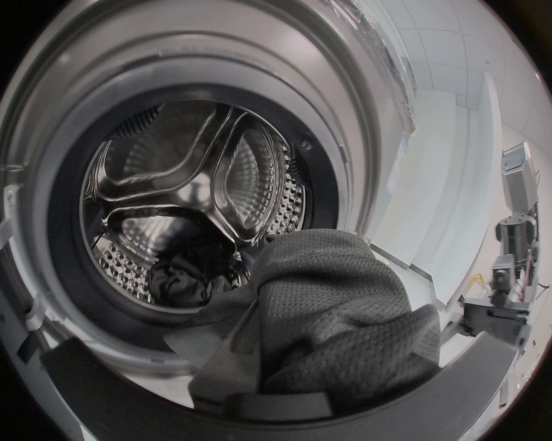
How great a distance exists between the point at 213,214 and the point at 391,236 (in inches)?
91.22

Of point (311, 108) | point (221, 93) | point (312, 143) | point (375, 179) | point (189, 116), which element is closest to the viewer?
point (221, 93)

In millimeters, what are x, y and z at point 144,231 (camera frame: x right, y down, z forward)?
(-333, 29, 304)

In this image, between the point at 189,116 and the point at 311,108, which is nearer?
the point at 311,108

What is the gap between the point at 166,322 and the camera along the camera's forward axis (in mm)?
163

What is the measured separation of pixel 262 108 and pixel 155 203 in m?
0.338

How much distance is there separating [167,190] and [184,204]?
55 millimetres

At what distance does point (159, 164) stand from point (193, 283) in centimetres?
26.5

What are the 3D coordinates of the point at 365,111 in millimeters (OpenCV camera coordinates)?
(97, -118, 123)

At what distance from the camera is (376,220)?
0.239 meters

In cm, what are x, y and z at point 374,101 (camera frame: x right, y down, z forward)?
(10.5, -12.6, 11.4)

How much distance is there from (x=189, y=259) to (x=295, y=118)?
1.280ft

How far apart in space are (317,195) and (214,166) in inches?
10.18

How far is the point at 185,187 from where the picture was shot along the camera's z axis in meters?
0.308

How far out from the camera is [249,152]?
38.7cm

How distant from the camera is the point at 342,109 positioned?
11.3 cm

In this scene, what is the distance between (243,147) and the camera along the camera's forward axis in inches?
14.50

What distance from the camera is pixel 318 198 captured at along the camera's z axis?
184 mm

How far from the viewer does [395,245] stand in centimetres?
175.9

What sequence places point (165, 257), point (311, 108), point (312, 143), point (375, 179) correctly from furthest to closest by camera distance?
point (165, 257) > point (375, 179) > point (312, 143) > point (311, 108)

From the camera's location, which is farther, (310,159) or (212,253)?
(212,253)

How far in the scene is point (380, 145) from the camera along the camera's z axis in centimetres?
15.1
